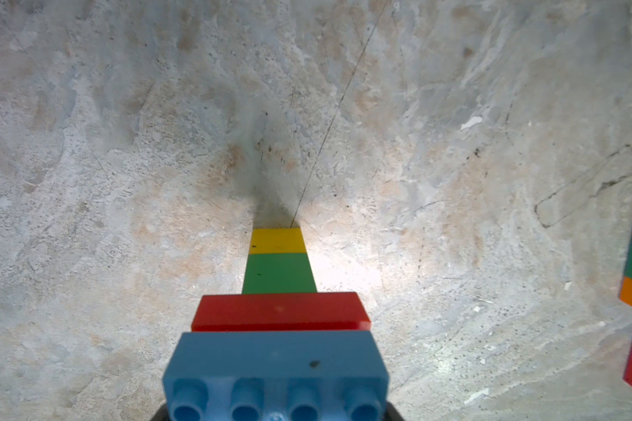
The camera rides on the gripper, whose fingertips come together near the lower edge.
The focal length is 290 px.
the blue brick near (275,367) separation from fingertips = 23 millimetres
